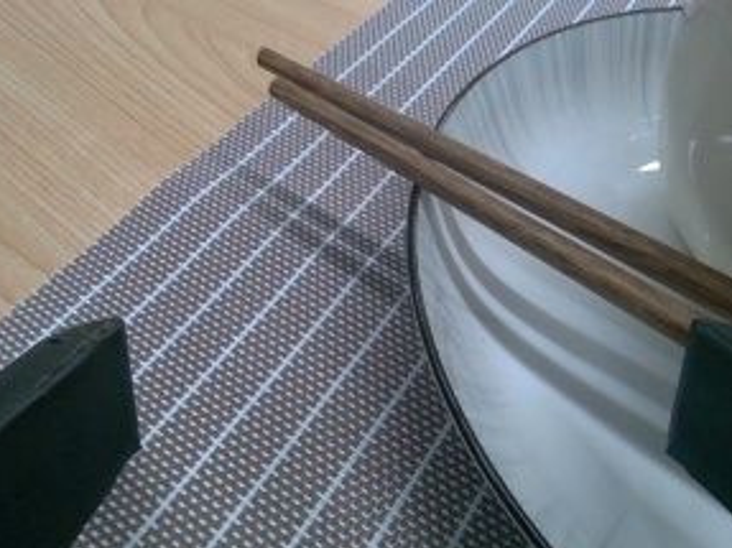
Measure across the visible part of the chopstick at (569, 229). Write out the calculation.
True size ~ 1.3 cm
Endpoints: (552, 264), (582, 205)
Size in the image = sqrt((582 - 552)**2 + (264 - 205)**2) = 66 px
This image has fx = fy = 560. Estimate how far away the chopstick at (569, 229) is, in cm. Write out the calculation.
Depth = focal length * true size / size in the image = 560 * 1.3 / 66 = 11.0 cm
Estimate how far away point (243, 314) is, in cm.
13.5
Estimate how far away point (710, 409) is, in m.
0.08
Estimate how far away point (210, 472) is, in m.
0.11
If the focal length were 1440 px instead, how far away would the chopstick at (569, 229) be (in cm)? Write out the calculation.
Depth = focal length * true size / size in the image = 1440 * 1.3 / 66 = 28.4 cm
